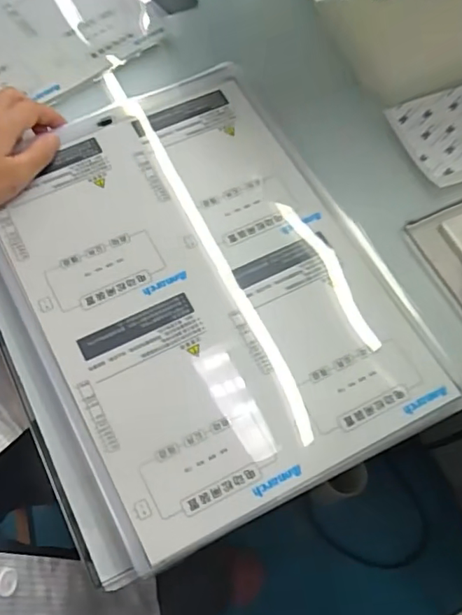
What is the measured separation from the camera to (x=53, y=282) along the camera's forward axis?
44.0cm

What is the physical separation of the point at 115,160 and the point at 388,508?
100.5 centimetres

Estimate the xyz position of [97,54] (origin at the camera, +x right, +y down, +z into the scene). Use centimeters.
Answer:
(-14.7, -27.3, 58.9)

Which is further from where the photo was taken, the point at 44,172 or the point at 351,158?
the point at 351,158

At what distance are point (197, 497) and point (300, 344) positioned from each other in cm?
14.7

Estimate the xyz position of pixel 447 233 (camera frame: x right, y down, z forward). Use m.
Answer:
(0.207, -0.069, 0.551)

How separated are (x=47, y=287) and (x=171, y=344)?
0.117m

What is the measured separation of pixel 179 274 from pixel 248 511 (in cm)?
20.0

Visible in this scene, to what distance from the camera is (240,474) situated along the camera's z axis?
38.7cm

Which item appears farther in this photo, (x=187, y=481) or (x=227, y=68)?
(x=227, y=68)

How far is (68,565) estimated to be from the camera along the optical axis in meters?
0.441

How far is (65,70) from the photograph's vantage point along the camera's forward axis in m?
0.579

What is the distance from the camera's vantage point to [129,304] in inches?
17.29

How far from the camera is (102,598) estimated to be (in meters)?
0.467

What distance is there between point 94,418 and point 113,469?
0.042m

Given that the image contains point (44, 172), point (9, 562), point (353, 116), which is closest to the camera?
point (9, 562)

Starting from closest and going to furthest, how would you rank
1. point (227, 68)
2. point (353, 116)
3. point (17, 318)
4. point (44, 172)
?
point (17, 318) < point (44, 172) < point (227, 68) < point (353, 116)

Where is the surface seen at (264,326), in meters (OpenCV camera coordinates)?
(0.026, 0.016, 0.442)

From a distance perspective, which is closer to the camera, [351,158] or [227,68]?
[227,68]

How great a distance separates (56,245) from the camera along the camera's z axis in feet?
1.486

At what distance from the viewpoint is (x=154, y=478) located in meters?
0.379

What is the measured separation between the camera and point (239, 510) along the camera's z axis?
1.237 feet

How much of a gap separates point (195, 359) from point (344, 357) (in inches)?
4.71
